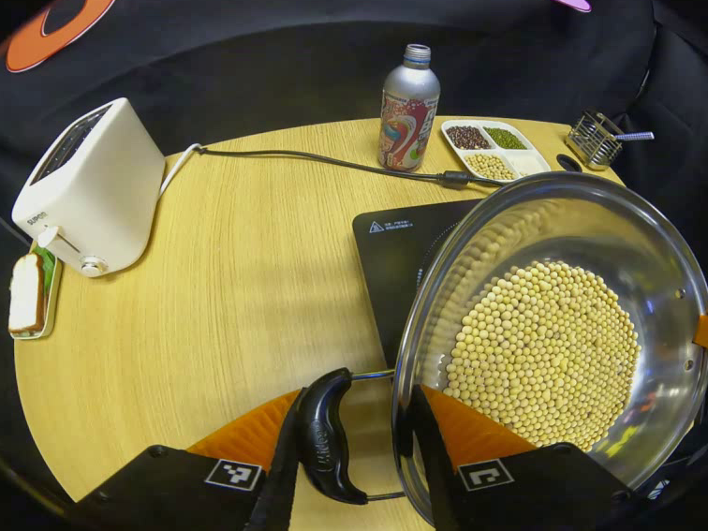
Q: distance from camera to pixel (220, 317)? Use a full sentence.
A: Measured from the camera, pixel (220, 317) is 21.1 centimetres away.
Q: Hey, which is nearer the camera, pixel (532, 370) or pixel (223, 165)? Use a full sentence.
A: Between pixel (223, 165) and pixel (532, 370), the nearer to the camera turns out to be pixel (532, 370).
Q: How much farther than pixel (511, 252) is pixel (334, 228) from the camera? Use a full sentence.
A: Pixel (334, 228) is farther from the camera than pixel (511, 252) by 6.4 centimetres.
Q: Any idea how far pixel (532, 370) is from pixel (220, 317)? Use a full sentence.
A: Going straight from pixel (532, 370) to pixel (220, 317) covers 22.8 centimetres.
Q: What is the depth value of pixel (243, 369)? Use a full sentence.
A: In this image, the depth of pixel (243, 369) is roughly 19.1 centimetres.
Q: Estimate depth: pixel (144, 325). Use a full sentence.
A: Pixel (144, 325) sits 20.7 centimetres from the camera.
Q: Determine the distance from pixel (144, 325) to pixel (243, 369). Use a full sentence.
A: Measured in 3D, the distance from pixel (144, 325) to pixel (243, 369) is 10.6 centimetres.
